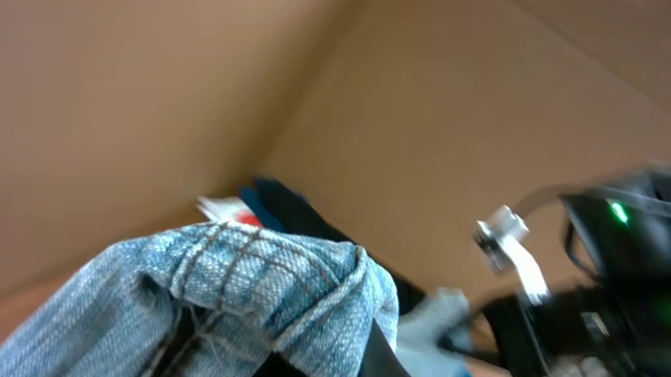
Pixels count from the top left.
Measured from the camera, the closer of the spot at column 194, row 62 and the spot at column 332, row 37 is the spot at column 194, row 62.
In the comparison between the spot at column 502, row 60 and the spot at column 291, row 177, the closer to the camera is the spot at column 502, row 60.
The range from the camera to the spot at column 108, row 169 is 42.5 centimetres.
